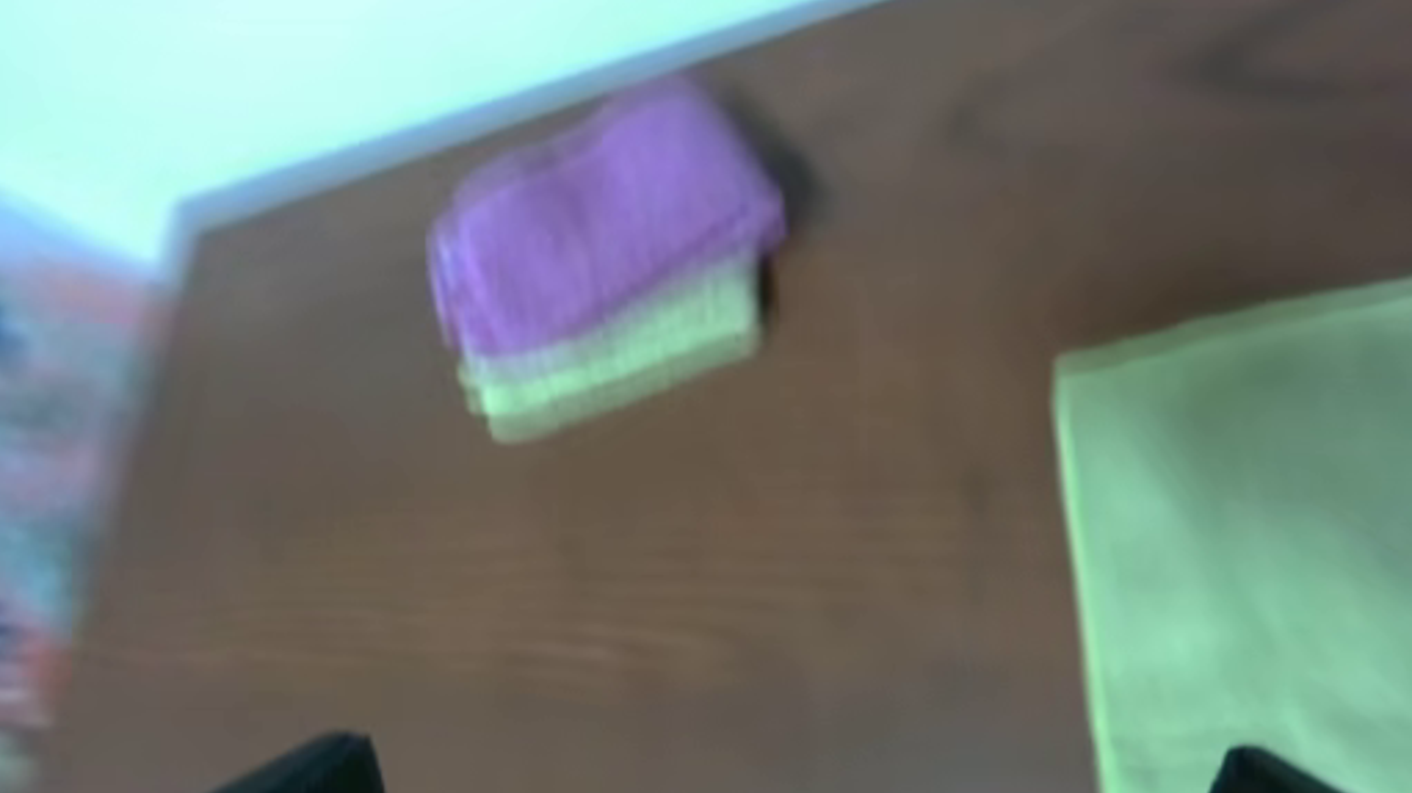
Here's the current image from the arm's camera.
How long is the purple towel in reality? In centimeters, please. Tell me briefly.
Lengthwise, the purple towel comes in at around 15.6 centimeters.
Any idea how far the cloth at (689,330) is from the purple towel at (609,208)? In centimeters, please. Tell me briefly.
The Euclidean distance from the cloth at (689,330) to the purple towel at (609,208) measures 6.6 centimeters.
